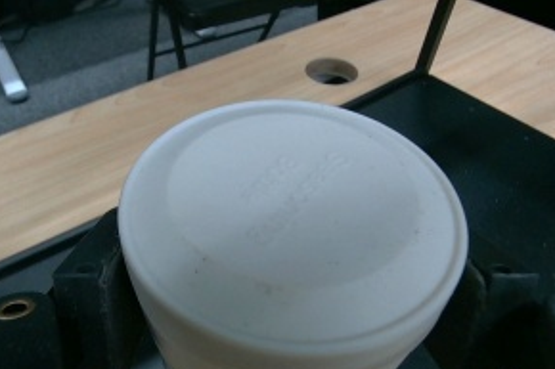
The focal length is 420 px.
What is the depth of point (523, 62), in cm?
39.9
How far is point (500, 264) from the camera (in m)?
0.07
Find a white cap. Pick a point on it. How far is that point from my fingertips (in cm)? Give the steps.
Where the fingertips would meet: at (278, 251), depth ≈ 11.2 cm
White cap: at (293, 224), depth ≈ 5.5 cm
Forward = object depth - fingertip depth = 5.5 - 11.2 = -5.7 cm
Right of the fingertips ≈ -0.3 cm
Down from the fingertips ≈ -0.7 cm
Straight-line distance = √(forward² + right² + down²) = √((-5.7)² + (-0.3)² + (-0.7)²) = 5.8 cm
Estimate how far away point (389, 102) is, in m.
0.33
